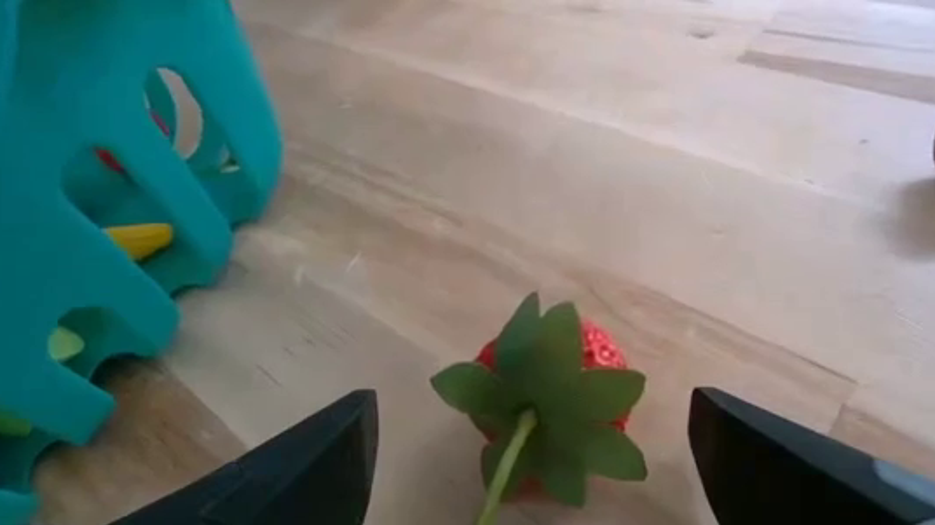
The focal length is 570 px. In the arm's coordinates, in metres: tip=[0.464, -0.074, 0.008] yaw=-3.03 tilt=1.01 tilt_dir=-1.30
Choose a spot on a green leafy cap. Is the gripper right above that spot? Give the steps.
Green leafy cap: pixel (541, 410)
Going straight down, the gripper lands at: (543, 411)
Gap right in the picture ~ 0.001 m
Gap up in the picture ~ -0.005 m
Picture right, in the arm's axes = (cos(yaw), sin(yaw)) = (cos(-3.03), sin(-3.03)) = (-0.994, -0.111)
Picture up, in the arm's axes = (-sin(yaw), cos(yaw)) = (0.111, -0.994)
Move = gap right * picture right + gap up * picture up = 0.001 * (-0.994, -0.111) + (-0.005) * (0.111, -0.994) = (-0.002, 0.005) m
New position = tip + move = (0.464, -0.074) + (-0.002, 0.005) = (0.462, -0.069) m
Distance to move = sqrt((-0.002)**2 + 0.005**2) = 0.005 m
Lined up (within 0.02 m)? 0.005 < 0.02, so yes
